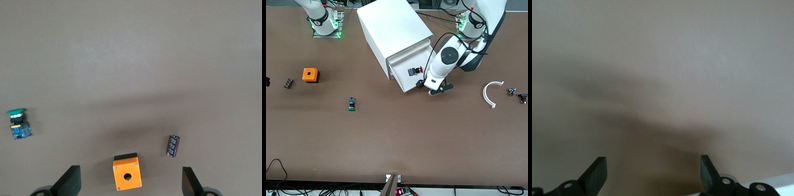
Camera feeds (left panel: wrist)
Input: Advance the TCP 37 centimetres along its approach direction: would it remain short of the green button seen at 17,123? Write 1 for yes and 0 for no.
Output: 0
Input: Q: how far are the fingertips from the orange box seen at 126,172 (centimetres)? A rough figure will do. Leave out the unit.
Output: 34
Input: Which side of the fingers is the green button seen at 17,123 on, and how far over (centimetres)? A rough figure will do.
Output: 32 to the left
